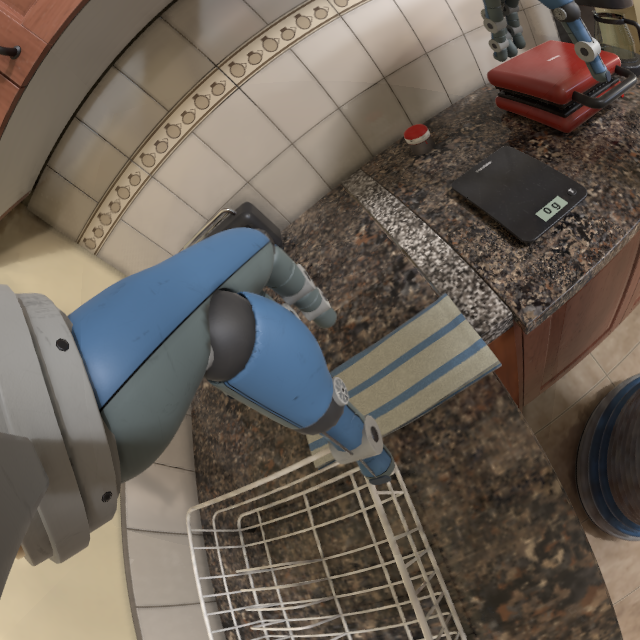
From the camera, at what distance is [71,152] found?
48.7cm

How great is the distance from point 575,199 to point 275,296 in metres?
0.640

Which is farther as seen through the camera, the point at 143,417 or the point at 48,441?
the point at 143,417

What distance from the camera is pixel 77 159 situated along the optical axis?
506 mm

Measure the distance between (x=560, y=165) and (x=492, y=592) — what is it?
0.672 metres

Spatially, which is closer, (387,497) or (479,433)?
(479,433)

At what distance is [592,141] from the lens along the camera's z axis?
13.88 inches

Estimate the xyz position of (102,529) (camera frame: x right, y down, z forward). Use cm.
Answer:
(-37.4, 36.0, 34.0)

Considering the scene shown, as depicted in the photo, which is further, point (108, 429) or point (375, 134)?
point (375, 134)

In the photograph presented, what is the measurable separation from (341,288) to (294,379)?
1.517 feet

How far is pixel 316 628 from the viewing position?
0.932 ft

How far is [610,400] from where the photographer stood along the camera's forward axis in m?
0.680

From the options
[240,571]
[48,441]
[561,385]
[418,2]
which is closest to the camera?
[48,441]

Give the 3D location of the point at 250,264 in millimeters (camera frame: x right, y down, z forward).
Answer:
(-35, -28, 150)

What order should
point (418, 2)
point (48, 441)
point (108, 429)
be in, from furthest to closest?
point (418, 2)
point (108, 429)
point (48, 441)

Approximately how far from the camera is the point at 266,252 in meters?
0.172

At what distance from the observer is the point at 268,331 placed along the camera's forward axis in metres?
0.120

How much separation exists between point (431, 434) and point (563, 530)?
217 millimetres

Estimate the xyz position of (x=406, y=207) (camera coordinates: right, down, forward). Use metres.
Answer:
(0.177, -0.231, 0.579)

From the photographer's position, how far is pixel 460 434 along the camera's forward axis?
0.335 m

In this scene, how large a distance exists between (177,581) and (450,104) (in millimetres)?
1302

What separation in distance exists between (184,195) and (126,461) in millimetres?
764

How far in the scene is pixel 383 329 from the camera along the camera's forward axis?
0.481 m
